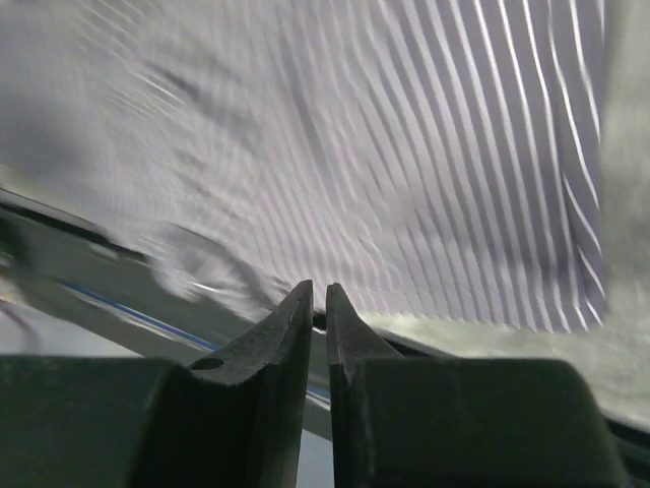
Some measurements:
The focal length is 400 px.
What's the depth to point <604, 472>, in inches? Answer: 1.1 in
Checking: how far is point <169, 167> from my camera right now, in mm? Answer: 224 mm
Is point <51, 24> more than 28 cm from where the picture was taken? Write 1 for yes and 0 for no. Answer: 0
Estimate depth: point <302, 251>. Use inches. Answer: 8.5 in
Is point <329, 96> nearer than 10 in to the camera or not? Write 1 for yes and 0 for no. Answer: 1
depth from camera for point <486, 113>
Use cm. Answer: 14.1 cm
